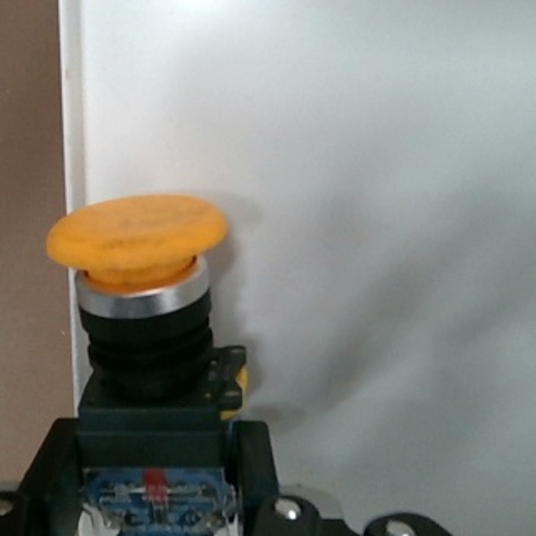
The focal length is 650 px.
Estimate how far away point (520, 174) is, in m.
0.15
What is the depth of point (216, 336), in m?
0.18
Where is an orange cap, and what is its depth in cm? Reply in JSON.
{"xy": [132, 242], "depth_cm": 13.3}
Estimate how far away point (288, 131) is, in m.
0.16
